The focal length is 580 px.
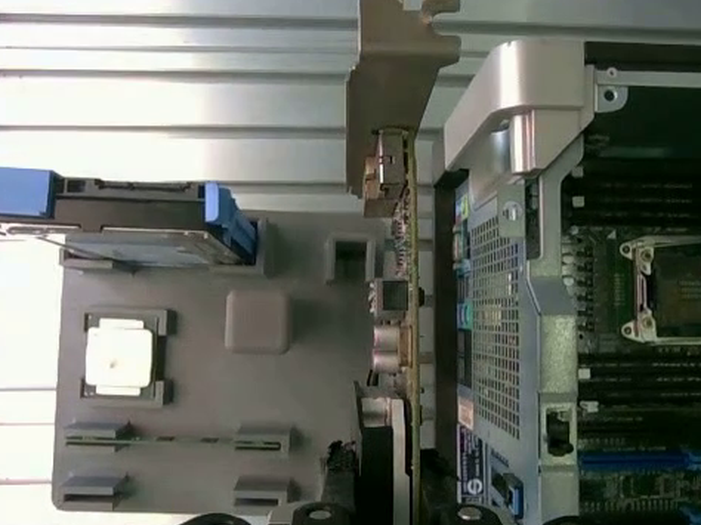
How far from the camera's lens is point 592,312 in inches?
15.54

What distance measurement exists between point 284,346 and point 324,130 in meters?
0.207

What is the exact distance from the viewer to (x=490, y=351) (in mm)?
316

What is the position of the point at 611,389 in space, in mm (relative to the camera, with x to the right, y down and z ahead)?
(178, 87, 389)

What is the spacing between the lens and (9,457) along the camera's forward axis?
0.395m

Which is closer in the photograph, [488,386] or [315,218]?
[488,386]

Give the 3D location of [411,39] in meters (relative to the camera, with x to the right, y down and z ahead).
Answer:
(0.014, -0.049, 0.130)

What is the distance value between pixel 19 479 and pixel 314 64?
0.357m

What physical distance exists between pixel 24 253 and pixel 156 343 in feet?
0.390

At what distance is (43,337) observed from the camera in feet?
1.324

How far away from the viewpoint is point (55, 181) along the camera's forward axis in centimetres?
25.4

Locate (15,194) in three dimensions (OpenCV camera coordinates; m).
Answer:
(-0.143, -0.029, 0.250)

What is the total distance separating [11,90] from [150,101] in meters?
0.099

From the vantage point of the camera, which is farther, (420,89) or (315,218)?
(315,218)

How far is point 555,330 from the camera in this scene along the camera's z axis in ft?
0.796

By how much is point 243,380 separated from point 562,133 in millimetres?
259

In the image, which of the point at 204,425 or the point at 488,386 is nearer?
the point at 488,386

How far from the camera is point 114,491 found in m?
0.370

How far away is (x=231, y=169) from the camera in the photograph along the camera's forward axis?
419mm

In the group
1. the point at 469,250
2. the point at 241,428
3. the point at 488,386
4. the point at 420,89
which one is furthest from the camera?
the point at 241,428

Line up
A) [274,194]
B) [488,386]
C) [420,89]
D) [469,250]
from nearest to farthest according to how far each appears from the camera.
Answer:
1. [420,89]
2. [488,386]
3. [469,250]
4. [274,194]

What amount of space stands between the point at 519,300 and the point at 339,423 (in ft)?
0.599

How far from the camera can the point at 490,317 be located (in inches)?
12.49
